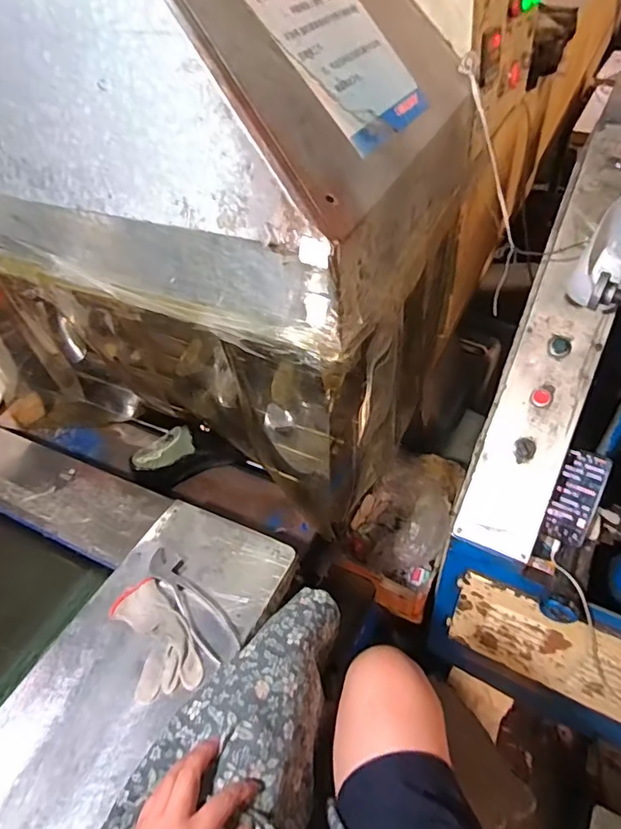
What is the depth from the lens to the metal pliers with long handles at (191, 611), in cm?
69.7
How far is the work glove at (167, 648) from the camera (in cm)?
66.6
